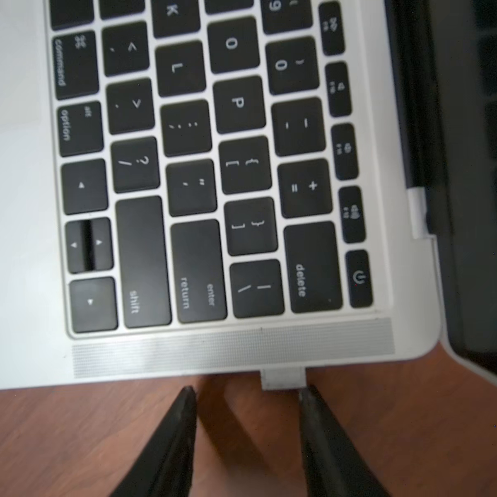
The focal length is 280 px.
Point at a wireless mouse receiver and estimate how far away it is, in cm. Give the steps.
Pixel: (284, 379)
Edge pixels: (260, 379), (306, 377)
Span in pixels = √((306 - 260)² + (379 - 377)²) = 46 px
Actual span ≈ 1.6 cm
Distance from the camera = focal length × actual span / span in pixels = 280 × 1.6 / 46 = 9.7 cm
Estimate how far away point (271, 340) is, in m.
0.092
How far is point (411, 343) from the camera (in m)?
0.091
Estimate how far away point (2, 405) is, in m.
0.104
